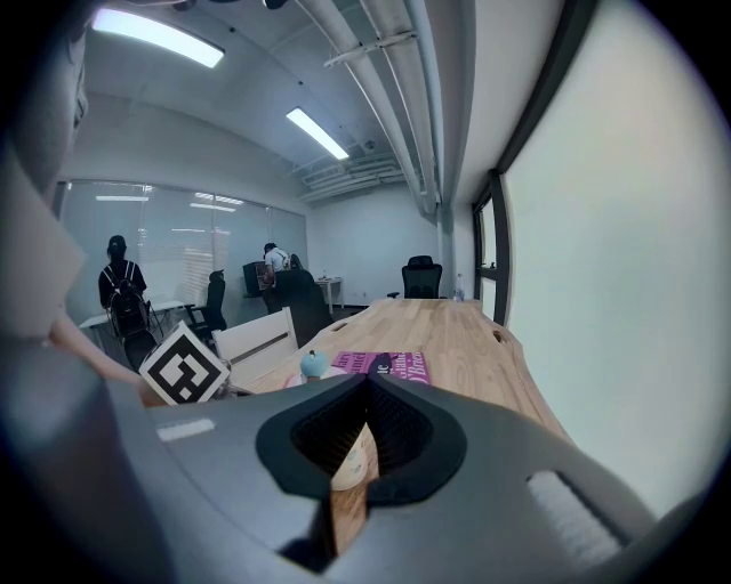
direct distance the blue cap at pixel x=314, y=364–the spot at x=314, y=388 (feet) = 0.2
the spot at x=249, y=319 distance from lens (feet) = 8.6
the blue cap at pixel x=314, y=364 compared to the spot at x=241, y=201, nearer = blue cap at pixel x=314, y=364
the spot at x=455, y=185 distance from lens (feet) = 5.3
depth of the spot at x=252, y=235 (feet) = 8.9
nearer to lens (the spot at x=314, y=388 / the spot at x=330, y=245) = spot at x=314, y=388
lens-to-spot at x=346, y=177 distance (feet) = 10.1
